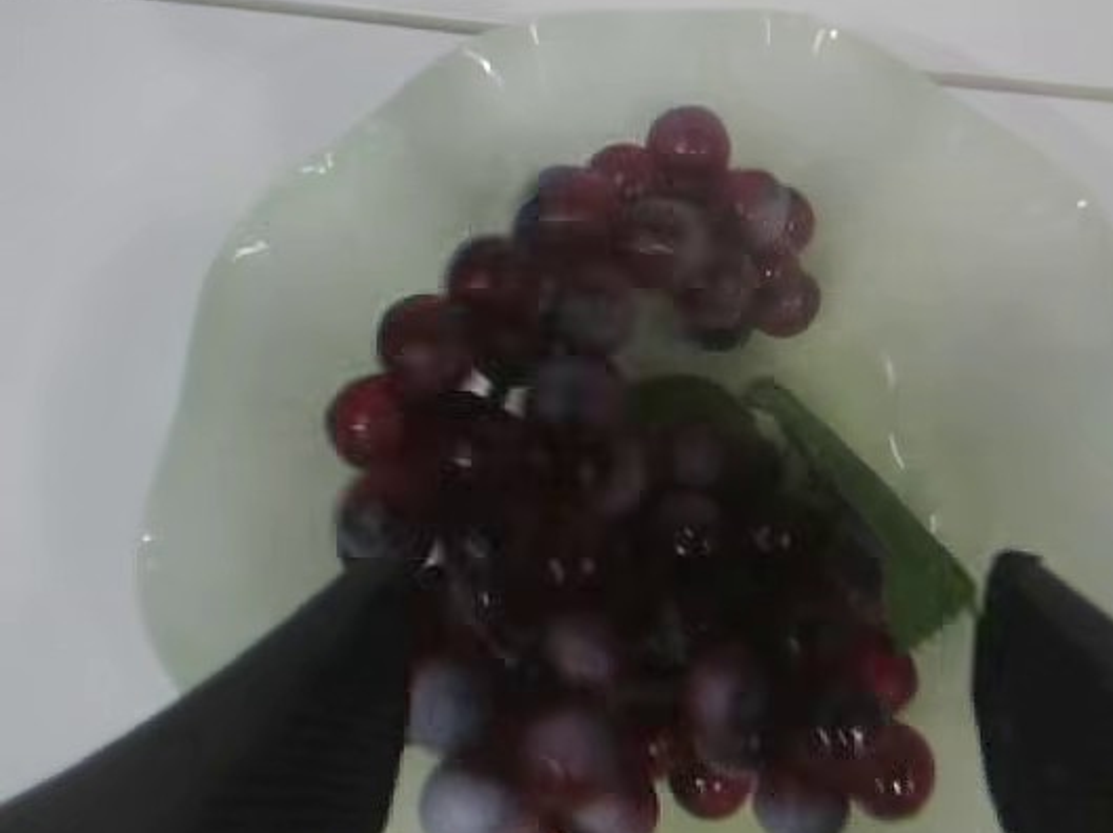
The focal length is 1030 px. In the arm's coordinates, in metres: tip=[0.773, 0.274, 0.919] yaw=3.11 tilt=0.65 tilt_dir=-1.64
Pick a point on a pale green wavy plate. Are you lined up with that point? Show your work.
Pale green wavy plate: at (1050, 303)
Spot straight below the gripper: (664, 641)
Gap right in the picture ≈ 0.103 m
Gap up in the picture ≈ 0.090 m
Picture right, in the arm's axes = (cos(yaw), sin(yaw)) = (cos(3.11), sin(3.11)) = (-1.000, 0.032)
Picture up, in the arm's axes = (-sin(yaw), cos(yaw)) = (-0.032, -1.000)
Move = gap right × picture right + gap up × picture up = 0.103 × (-1.000, 0.032) + 0.090 × (-0.032, -1.000) = (-0.106, -0.087) m
Goal = tip + move = (0.773, 0.274) + (-0.106, -0.087) = (0.667, 0.187) m
Length of the move = √((-0.106)² + (-0.087)²) = 0.137 m
Lined up (within 0.02 m)? 0.137 ≥ 0.02, so no
